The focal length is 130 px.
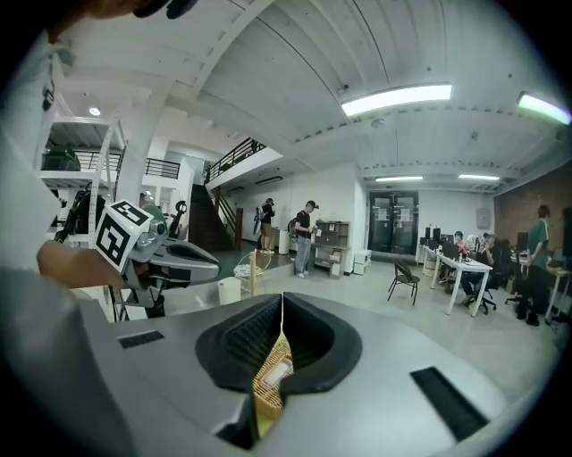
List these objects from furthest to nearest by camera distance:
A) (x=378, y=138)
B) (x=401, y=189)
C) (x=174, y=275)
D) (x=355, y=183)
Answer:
(x=401, y=189) → (x=355, y=183) → (x=378, y=138) → (x=174, y=275)

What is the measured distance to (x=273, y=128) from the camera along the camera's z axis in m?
2.172

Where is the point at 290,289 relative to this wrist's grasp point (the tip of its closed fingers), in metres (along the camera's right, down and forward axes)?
(0.124, 1.129, 2.241)

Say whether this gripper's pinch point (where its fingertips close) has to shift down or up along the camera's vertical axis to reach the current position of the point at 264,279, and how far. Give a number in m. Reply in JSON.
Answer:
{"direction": "down", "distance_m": 0.977}

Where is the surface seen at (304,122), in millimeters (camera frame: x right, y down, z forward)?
(340, -1774, 1980)

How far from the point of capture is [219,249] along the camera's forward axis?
3.691 m

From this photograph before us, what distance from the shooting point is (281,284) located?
255.2 centimetres

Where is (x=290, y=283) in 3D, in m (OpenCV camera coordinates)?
(0.111, 1.177, 2.616)

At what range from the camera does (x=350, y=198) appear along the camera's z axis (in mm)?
3058

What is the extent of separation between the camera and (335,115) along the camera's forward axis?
1.709 m

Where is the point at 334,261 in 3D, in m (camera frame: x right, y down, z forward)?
(1.131, 0.822, 2.886)

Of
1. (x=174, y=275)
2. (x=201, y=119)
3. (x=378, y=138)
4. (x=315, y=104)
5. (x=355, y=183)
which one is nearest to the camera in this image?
(x=174, y=275)

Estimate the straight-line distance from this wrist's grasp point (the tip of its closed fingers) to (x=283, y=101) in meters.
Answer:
2.332

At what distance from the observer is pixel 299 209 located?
4.028 metres

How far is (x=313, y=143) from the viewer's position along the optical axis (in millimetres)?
2344

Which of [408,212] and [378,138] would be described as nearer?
[378,138]

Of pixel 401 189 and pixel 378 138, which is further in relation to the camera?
pixel 401 189

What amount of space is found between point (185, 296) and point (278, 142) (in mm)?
2967

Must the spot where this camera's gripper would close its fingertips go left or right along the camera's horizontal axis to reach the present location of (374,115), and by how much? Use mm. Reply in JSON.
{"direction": "right", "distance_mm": 1387}

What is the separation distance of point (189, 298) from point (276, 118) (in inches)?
120.29

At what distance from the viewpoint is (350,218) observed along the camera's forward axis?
119.84 inches

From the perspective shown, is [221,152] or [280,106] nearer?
[280,106]

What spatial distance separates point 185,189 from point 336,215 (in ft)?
12.759

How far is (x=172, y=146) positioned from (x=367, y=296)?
33.412 ft

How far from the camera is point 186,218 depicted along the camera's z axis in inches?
112.89

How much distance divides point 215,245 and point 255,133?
317.4 cm

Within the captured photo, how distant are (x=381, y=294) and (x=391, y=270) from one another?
172.5 cm
